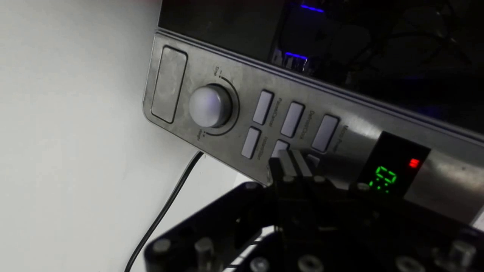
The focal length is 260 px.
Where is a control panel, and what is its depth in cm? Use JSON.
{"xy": [287, 129], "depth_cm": 16.7}
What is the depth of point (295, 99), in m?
0.16
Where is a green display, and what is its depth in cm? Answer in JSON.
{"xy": [390, 174], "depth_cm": 14.3}
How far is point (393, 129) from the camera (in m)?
0.14
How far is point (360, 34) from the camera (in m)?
0.14
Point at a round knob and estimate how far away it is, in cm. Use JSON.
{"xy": [210, 104], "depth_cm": 18.1}
